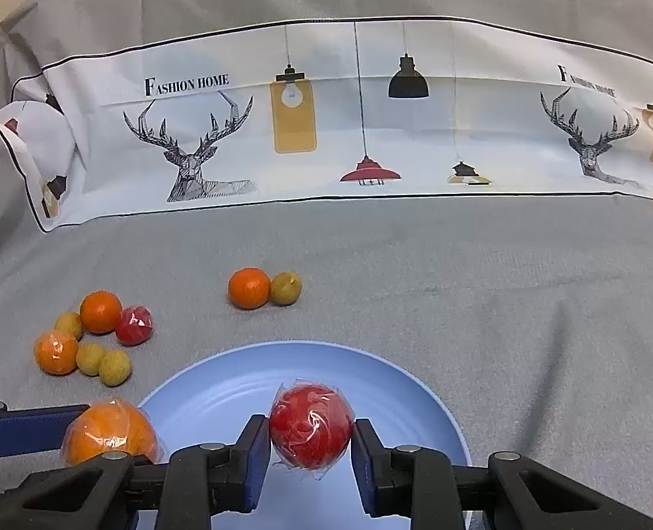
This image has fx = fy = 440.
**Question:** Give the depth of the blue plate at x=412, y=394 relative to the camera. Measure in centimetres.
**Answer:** 25.8 cm.

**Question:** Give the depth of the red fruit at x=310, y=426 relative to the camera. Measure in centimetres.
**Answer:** 13.2 cm.

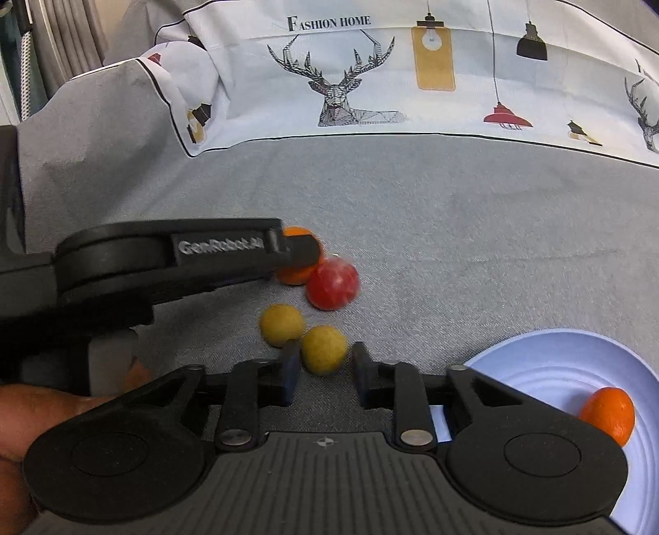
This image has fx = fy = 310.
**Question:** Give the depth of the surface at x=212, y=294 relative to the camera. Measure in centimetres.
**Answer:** 21.4 cm.

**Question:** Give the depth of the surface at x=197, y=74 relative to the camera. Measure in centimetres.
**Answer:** 36.8 cm.

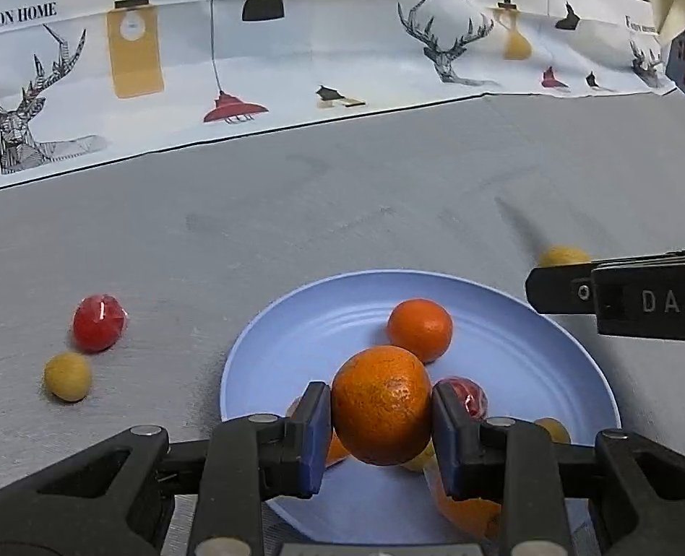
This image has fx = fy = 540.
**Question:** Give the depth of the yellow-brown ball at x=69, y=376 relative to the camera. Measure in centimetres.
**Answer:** 25.0 cm.

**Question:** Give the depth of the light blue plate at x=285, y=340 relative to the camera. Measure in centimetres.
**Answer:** 29.6 cm.

